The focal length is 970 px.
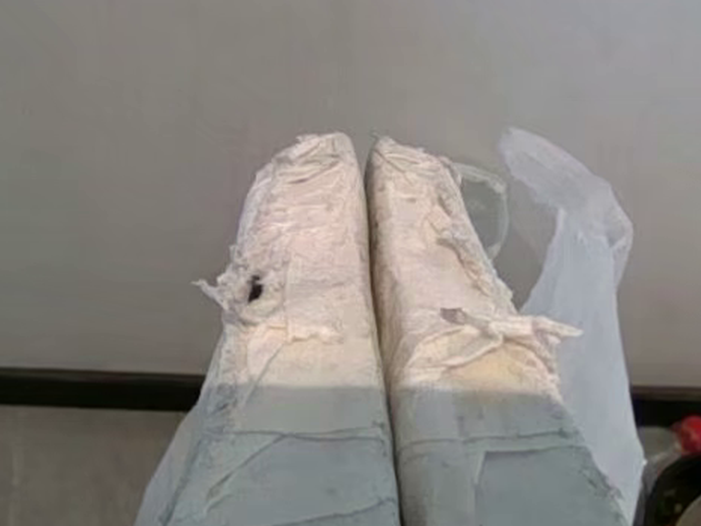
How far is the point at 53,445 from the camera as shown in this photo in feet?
2.902

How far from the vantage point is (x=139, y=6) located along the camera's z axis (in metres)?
0.609

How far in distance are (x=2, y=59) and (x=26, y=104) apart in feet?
0.128

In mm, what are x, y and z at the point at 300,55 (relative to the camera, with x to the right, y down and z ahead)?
(-35, -137, 638)

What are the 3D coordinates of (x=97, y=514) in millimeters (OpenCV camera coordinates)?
(-221, 217, 837)

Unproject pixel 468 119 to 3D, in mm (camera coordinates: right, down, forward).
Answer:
(78, -99, 676)

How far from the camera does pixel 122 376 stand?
89.3 centimetres

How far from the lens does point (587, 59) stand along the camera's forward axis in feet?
2.106

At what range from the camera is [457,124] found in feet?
2.232

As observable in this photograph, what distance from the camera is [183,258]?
0.777 m

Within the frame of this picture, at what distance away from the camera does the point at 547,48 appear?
0.636 meters

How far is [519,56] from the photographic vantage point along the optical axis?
2.098 feet

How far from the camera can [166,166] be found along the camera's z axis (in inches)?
27.81
